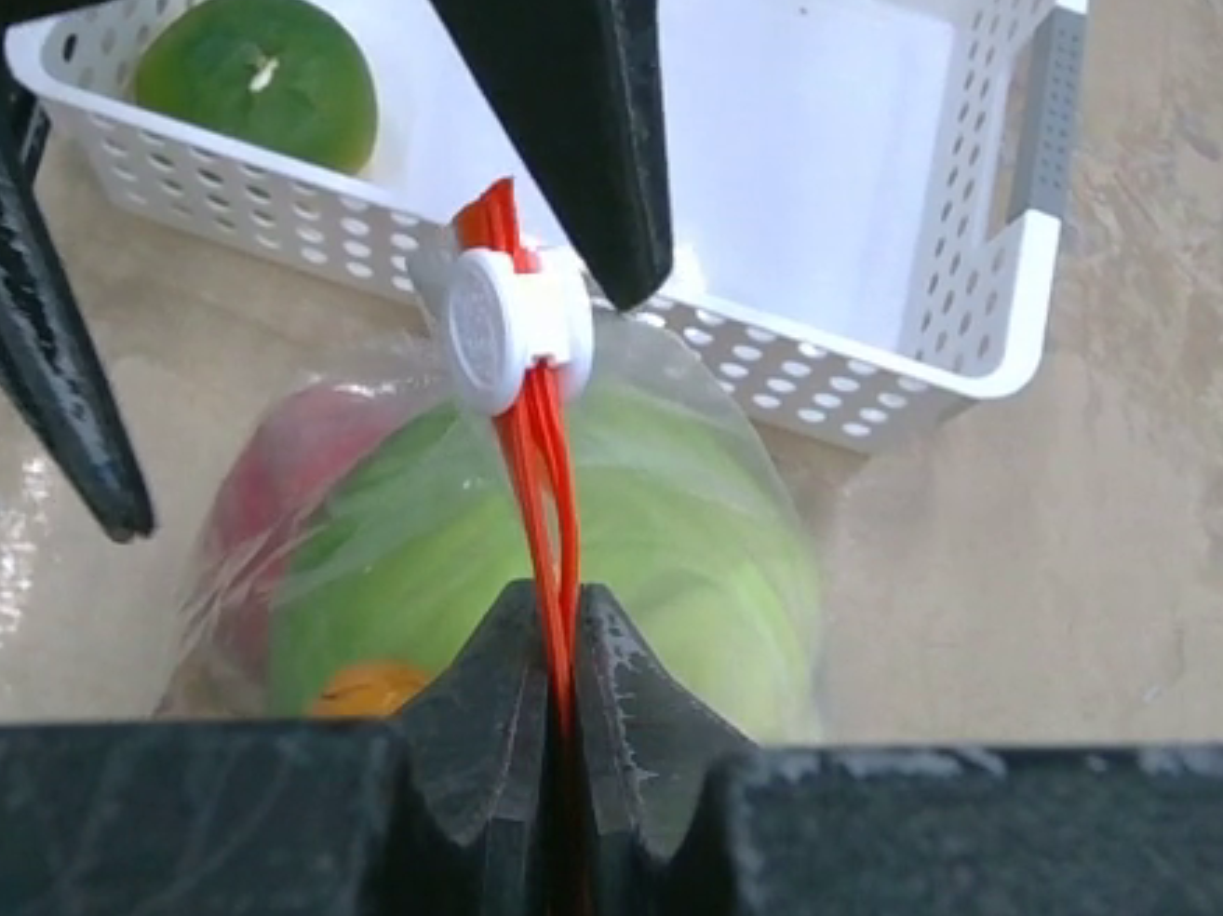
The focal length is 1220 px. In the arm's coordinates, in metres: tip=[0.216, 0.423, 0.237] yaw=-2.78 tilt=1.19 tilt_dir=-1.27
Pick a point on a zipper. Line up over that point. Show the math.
Zipper: pixel (540, 487)
Spot straight below the gripper: (439, 770)
Gap right in the image ≈ -0.007 m (as if seen from straight overhead; perspective puts the point's pixel right of the landing spot)
Gap up in the image ≈ 0.004 m
Image right, in the arm's axes = (cos(yaw), sin(yaw)) = (cos(-2.78), sin(-2.78)) = (-0.935, -0.354)
Image up, in the arm's axes = (-sin(yaw), cos(yaw)) = (0.354, -0.935)
Move = gap right × image right + gap up × image up = -0.007 × (-0.935, -0.354) + 0.004 × (0.354, -0.935) = (0.008, -0.001) m
Goal = tip + move = (0.216, 0.423) + (0.008, -0.001) = (0.224, 0.422) m
Length of the move = √(0.008² + (-0.001)²) = 0.008 m
Lined up before moving (within 0.02 m)? 0.008 < 0.02, so yes
